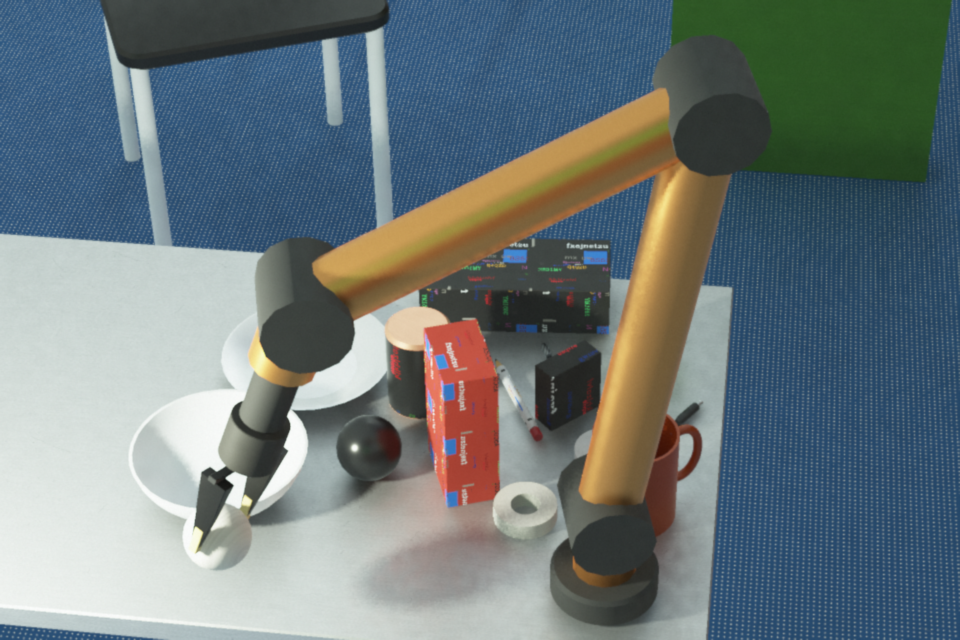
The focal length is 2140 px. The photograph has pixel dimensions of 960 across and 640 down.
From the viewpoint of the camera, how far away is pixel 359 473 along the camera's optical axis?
7.516 ft

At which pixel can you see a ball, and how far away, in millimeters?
[369, 447], 2278 millimeters

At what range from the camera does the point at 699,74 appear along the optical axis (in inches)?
70.74

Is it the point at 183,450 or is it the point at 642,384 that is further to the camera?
the point at 183,450

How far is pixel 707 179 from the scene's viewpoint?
72.44 inches

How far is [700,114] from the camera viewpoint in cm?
177.9

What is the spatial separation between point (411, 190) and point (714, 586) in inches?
42.15

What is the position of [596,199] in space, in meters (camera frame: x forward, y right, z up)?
(1.845, 0.101, 0.104)

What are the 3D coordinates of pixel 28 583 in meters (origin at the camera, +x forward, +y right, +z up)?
(2.215, -0.468, -0.273)

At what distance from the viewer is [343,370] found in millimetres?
2461

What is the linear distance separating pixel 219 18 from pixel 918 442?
128.0 cm

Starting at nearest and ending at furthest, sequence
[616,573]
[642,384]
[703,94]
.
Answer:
[703,94], [642,384], [616,573]

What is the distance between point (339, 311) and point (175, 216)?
6.366 feet

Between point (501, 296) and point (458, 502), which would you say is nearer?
point (458, 502)

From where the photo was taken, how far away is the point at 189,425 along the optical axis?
7.716ft

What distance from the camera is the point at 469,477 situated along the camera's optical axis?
2270 millimetres

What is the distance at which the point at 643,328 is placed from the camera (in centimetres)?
194.7

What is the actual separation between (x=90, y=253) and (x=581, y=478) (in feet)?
2.698
